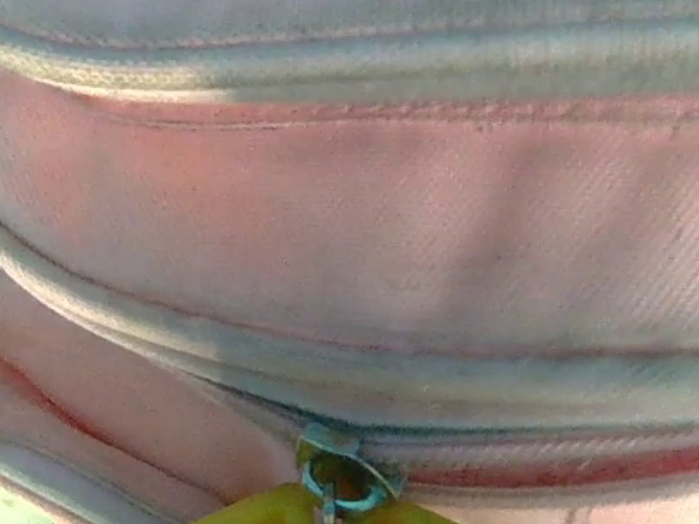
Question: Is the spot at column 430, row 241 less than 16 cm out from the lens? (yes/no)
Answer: Yes.

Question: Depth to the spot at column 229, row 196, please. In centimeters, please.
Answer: 8.0

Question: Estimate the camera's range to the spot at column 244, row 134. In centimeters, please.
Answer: 7.7

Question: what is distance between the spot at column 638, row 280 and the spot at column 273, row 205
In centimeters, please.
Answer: 4.1

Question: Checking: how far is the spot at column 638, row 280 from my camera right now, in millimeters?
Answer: 72

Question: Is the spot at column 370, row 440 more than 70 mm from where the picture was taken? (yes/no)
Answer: Yes.

